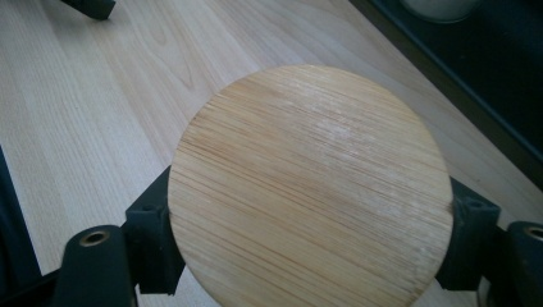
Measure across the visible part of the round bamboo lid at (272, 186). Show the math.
Real size ≈ 6.1 cm
Edges: (169, 186), (450, 186)
Size in the image = 450 - 169 = 281 px
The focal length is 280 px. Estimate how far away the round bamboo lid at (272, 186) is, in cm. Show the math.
Distance = focal length * real size / size in the image = 280 * 6.1 / 281 = 6.1 cm
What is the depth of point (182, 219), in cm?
6.1
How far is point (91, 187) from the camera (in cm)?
16.9
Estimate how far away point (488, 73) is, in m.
0.182
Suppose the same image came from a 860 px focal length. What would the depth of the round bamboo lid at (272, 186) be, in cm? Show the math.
Distance = focal length * real size / size in the image = 860 * 6.1 / 281 = 18.7 cm
